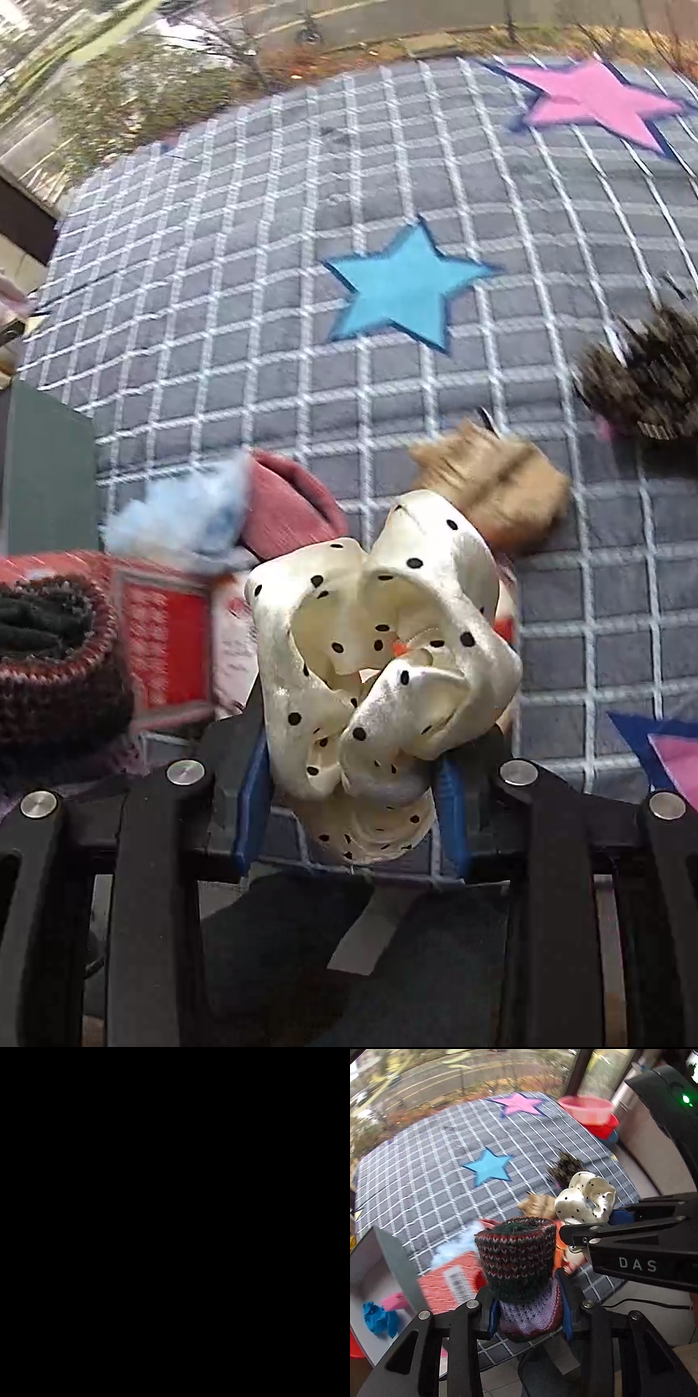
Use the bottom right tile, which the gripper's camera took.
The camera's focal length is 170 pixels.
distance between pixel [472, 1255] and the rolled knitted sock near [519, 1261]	0.110 metres
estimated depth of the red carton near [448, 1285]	0.152 metres
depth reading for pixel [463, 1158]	0.391 metres
